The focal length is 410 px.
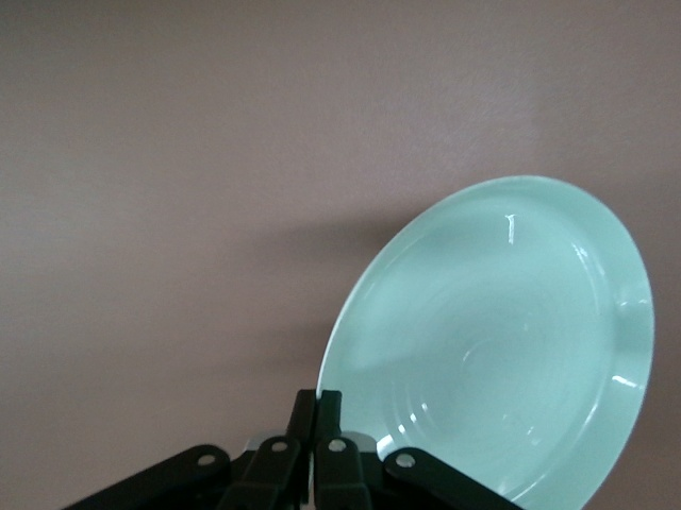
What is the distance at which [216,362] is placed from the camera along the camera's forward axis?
323mm

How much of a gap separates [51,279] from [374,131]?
0.29m

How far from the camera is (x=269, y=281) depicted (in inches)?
11.78

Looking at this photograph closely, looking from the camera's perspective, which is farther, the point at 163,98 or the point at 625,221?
the point at 163,98

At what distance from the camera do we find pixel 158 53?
0.914 ft

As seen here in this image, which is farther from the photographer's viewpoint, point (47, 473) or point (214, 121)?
point (47, 473)

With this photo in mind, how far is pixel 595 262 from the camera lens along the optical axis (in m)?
0.18

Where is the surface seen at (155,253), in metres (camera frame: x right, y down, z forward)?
(-0.143, -0.005, 0.313)

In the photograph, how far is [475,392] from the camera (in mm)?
191

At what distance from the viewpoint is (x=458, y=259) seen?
17.1 centimetres

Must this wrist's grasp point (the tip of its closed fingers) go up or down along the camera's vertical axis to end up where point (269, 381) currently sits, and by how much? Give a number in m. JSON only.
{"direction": "down", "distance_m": 0.032}

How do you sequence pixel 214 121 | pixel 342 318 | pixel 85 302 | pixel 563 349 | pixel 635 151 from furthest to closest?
pixel 85 302
pixel 214 121
pixel 635 151
pixel 563 349
pixel 342 318

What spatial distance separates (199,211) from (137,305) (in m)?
0.10

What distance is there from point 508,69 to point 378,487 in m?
0.23

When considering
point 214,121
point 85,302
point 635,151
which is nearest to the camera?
point 635,151

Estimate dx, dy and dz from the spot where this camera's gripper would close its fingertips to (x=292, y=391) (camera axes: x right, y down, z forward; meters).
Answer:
(-0.029, 0.039, 0.151)

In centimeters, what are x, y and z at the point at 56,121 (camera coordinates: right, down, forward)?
(-21.4, -10.3, 30.4)

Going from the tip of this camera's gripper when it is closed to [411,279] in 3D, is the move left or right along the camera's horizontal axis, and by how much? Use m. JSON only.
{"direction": "right", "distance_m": 0.038}

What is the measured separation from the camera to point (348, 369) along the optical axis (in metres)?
0.17

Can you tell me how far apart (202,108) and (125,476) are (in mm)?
328

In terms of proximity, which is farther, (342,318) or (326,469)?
(342,318)

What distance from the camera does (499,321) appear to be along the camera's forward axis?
18.4 centimetres

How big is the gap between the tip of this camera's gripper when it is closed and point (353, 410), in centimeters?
1.6

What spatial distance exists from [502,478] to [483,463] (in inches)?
0.55

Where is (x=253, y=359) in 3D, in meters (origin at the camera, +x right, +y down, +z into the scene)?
(-0.069, 0.077, 0.316)

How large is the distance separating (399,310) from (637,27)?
21.0 centimetres

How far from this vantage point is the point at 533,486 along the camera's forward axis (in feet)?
0.67
